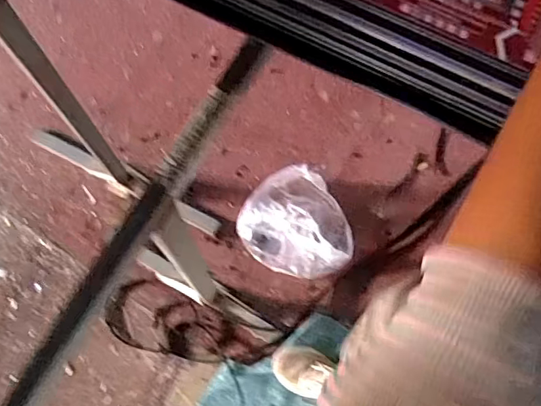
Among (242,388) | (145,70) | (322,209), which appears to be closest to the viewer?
(242,388)

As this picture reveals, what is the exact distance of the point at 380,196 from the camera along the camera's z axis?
58.65 inches

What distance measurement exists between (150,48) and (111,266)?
4.232ft

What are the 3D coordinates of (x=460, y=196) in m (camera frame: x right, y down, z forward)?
(0.530, -0.019, 1.506)

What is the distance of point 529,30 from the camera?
1.593 feet

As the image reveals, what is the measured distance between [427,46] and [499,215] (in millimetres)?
278

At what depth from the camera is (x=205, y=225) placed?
142.5 cm

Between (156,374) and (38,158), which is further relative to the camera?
(38,158)

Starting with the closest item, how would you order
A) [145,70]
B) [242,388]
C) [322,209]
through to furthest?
[242,388], [322,209], [145,70]

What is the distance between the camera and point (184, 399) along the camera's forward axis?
1.304 metres

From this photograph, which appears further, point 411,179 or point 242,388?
point 411,179

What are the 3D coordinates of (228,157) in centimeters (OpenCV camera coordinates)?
(-11.8, -12.9, 147.9)

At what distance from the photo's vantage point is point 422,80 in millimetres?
528

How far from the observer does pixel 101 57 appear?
1.614 m

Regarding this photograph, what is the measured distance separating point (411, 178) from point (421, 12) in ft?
3.476

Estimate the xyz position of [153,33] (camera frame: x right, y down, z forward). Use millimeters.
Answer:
(-371, -537, 1640)

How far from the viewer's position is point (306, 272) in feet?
4.586

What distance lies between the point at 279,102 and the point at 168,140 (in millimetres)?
336

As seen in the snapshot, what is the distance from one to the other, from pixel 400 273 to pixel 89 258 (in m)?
0.842

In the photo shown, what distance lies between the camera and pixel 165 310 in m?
1.349

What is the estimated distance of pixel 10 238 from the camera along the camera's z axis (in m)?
1.407

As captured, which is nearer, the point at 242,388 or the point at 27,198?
the point at 242,388

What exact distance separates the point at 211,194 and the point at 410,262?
57.1 centimetres
